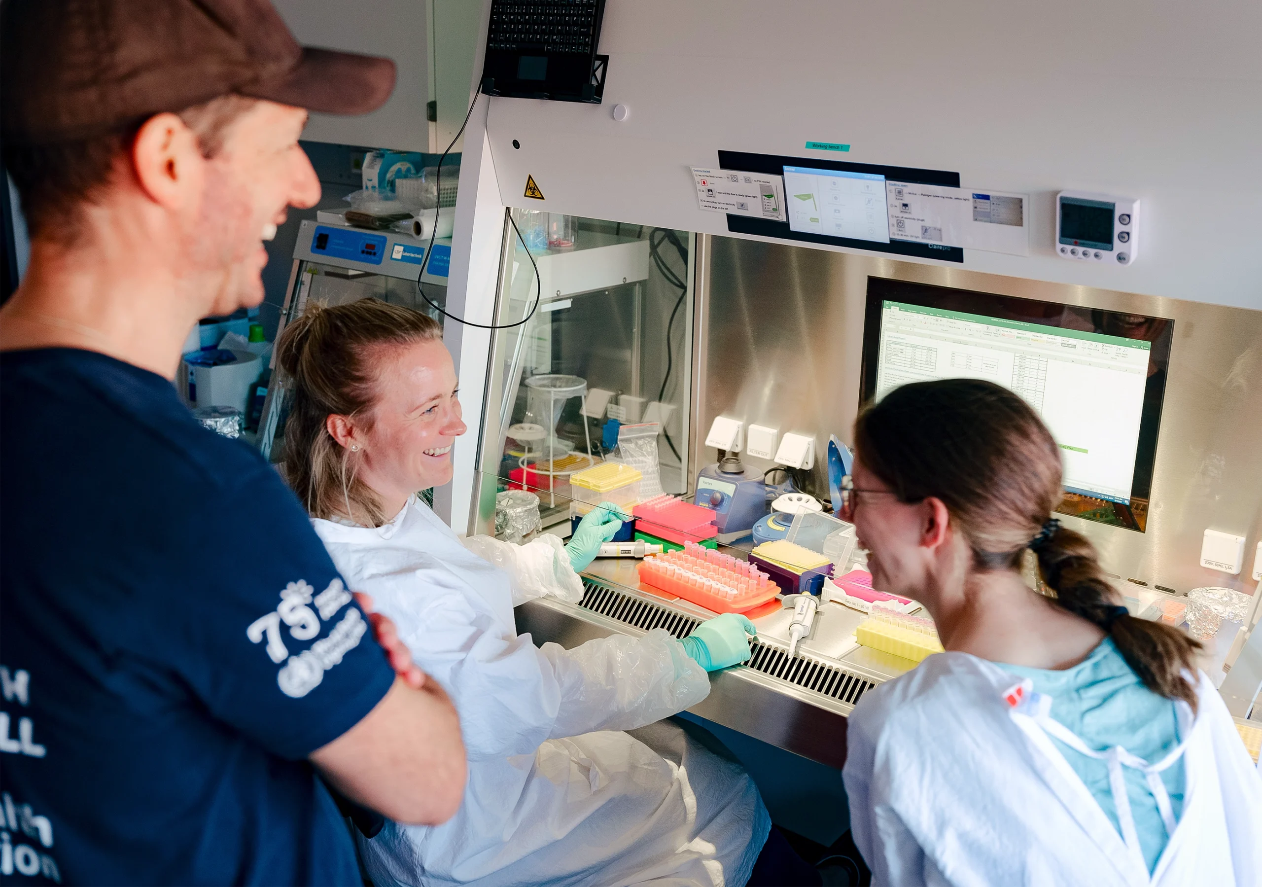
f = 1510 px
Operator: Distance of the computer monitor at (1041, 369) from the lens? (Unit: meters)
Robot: About 2.272 m from the camera.
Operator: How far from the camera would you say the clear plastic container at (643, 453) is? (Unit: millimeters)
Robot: I'd say 2644 mm.
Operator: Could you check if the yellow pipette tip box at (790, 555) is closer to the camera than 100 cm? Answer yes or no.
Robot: no
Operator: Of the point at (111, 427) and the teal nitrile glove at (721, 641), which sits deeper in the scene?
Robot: The teal nitrile glove at (721, 641) is deeper.
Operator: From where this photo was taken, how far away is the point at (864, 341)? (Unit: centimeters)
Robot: Maybe 246.5 cm.
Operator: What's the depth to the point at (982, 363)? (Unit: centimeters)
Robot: The depth is 232.3 cm.
